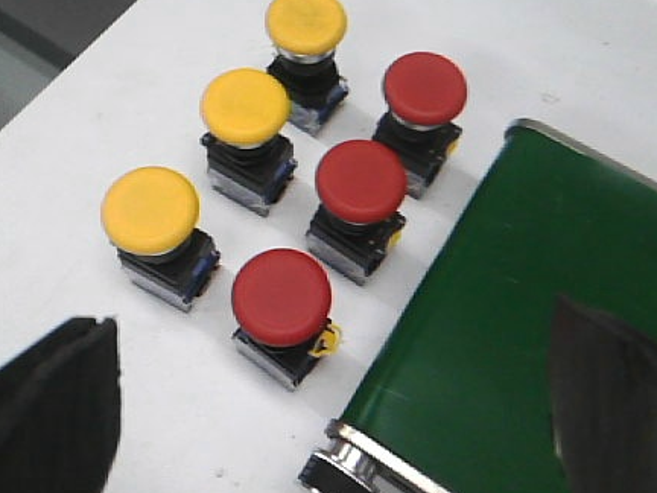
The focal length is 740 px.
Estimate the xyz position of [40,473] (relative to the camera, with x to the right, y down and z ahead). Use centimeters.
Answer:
(-3.3, 2.6, 8.8)

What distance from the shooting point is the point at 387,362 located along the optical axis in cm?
28.0

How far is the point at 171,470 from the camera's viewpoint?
1.075ft

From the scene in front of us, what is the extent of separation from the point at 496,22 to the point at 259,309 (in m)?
0.249

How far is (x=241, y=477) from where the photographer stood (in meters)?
0.328

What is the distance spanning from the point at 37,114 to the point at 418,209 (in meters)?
0.208

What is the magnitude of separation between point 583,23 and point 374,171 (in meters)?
0.209

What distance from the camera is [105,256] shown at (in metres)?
0.365

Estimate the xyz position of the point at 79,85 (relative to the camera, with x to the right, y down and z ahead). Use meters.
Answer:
(-0.136, -0.088, 0.404)

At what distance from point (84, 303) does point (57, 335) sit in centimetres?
26.5

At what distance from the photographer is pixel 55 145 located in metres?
0.388

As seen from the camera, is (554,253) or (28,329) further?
(28,329)

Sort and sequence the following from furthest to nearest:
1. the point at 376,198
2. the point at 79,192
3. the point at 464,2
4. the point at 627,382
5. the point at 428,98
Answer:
the point at 464,2
the point at 79,192
the point at 428,98
the point at 376,198
the point at 627,382

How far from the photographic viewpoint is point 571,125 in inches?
15.87

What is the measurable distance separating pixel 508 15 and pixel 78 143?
10.02 inches

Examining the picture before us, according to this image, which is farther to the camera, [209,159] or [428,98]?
[209,159]

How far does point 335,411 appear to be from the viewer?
13.37 inches

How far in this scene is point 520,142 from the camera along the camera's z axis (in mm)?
319

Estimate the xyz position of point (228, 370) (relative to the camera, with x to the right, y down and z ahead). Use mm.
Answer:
(-45, 56, 345)

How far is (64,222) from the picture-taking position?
0.371m

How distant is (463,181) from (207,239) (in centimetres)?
13.9

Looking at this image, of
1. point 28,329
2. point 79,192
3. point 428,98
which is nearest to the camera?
point 428,98

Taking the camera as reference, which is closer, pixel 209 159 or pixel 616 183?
pixel 616 183
